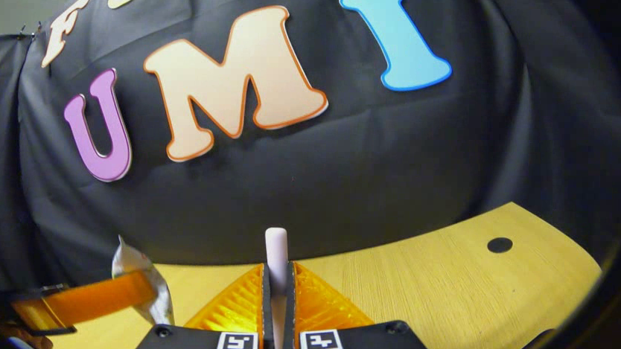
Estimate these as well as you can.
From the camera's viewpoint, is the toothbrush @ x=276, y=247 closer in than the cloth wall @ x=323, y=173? Yes
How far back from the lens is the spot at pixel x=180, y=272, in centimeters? 51.5 centimeters
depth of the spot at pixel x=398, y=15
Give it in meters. 0.380 meters
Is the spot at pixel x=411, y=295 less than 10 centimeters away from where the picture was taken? No
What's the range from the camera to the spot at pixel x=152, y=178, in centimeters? 48.4 centimeters
